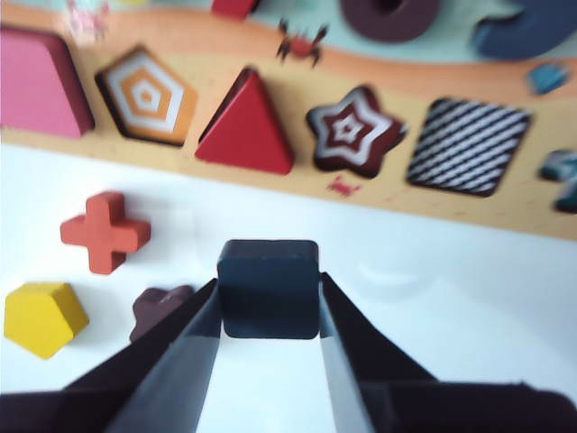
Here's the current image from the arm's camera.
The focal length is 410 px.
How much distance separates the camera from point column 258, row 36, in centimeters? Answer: Approx. 12.7 cm.
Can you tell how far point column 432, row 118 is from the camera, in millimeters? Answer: Approx. 137 mm.
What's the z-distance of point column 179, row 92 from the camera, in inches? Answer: Approx. 5.7 in.
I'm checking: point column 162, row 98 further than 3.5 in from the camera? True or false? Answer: True.
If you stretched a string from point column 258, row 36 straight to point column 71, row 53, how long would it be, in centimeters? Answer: Approx. 6.5 cm.
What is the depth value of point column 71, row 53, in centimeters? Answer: Approx. 13.8 cm.
